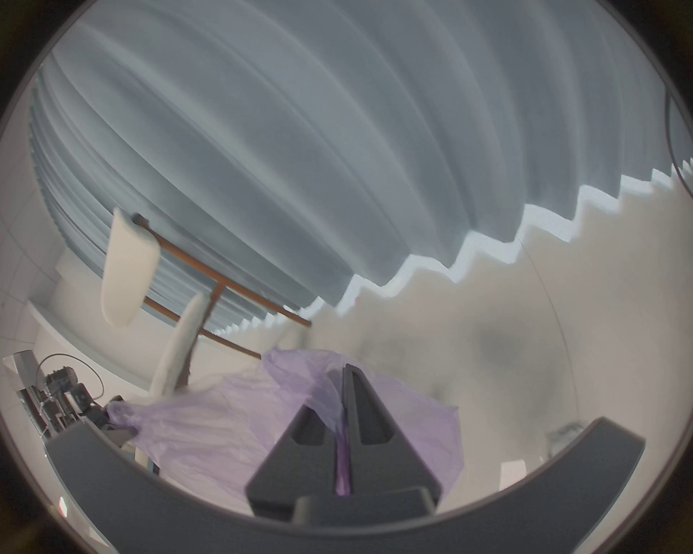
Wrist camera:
Between the point at [457, 382] and the point at [366, 180], how far is it (centimetres)? 48.3
At what distance from the camera does the point at [225, 321] appear (centimetres)? 126.1
What's the depth of the point at [457, 382] in this frame (centimetres)? 32.2
What is the distance between the camera and the point at [378, 126] (centimetres)? 24.6
Looking at this photo, what's the depth of the point at [271, 124] (centimetres)? 28.1
